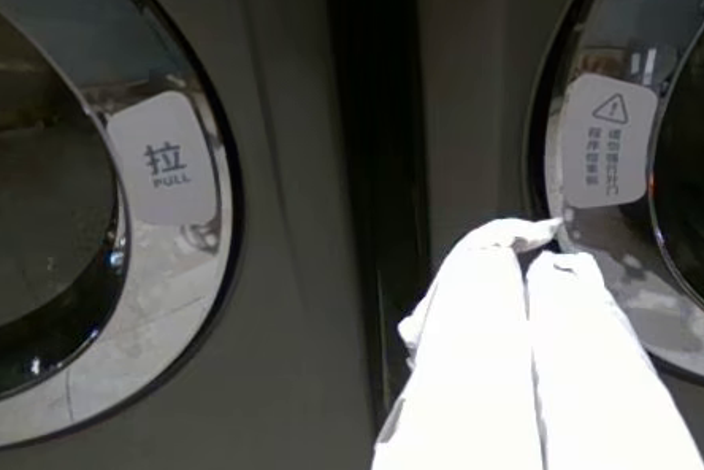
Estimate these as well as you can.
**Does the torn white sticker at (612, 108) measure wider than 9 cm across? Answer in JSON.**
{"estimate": false}

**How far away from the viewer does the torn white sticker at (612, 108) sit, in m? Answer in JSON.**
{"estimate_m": 0.609}

